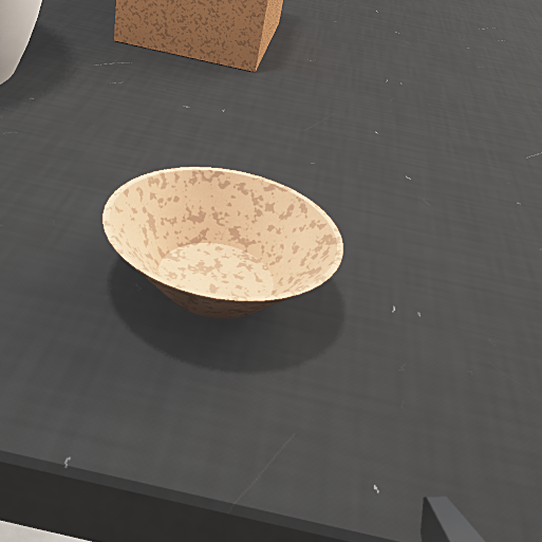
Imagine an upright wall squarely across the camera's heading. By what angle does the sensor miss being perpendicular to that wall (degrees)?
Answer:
56
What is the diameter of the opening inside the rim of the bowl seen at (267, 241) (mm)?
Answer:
79
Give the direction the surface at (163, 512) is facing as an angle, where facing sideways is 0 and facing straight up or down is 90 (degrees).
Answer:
0
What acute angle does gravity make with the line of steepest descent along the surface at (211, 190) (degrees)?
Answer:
41
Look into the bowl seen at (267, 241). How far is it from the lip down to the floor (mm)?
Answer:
21
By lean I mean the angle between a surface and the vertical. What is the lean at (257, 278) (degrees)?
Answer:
90
